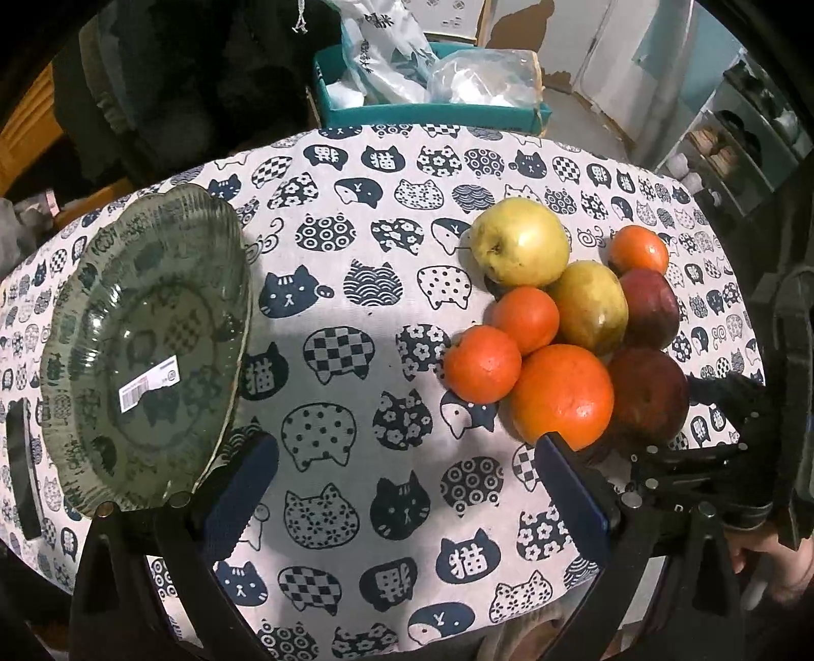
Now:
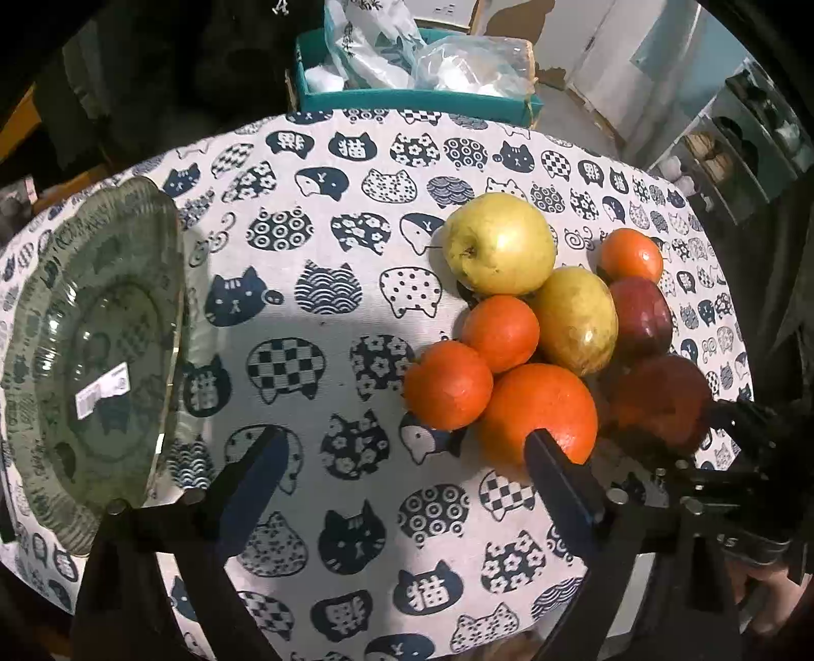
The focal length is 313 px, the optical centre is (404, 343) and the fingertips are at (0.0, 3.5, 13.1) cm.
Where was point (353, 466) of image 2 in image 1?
[402, 438]
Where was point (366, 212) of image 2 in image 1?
[400, 218]
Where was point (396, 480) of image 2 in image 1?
[439, 452]
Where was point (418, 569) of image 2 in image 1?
[459, 537]
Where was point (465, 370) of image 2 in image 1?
[497, 350]
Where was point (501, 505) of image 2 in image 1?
[532, 476]
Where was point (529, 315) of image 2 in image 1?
[549, 303]
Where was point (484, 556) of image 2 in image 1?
[518, 524]
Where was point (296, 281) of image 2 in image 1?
[344, 278]
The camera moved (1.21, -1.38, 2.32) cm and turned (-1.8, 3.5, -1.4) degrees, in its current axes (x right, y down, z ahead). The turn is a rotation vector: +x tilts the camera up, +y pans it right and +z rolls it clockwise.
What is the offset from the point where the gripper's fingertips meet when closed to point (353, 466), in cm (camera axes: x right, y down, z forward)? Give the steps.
Same point in image 1: (402, 438)
Lens distortion: too large to triangulate
Depth by eye ≈ 14.3 cm
Right of the camera ≈ -2.5 cm
Down from the camera ≈ 6.0 cm
From the fingertips = (right, down, depth) − fingertips = (-2.5, 6.0, 14.3) − (0.0, 3.5, 13.1) = (-2.5, 2.5, 1.2) cm
Between the fingers? no
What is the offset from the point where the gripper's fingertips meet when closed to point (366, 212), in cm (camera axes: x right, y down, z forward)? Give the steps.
Same point in image 1: (400, 218)
Lens distortion: too large to triangulate
Depth by eye ≈ 20.0 cm
Right of the camera ≈ -2.7 cm
Down from the camera ≈ -8.9 cm
From the fingertips = (right, down, depth) − fingertips = (-2.7, -8.9, 20.0) − (0.0, 3.5, 13.1) = (-2.7, -12.4, 6.9) cm
Between the fingers? no
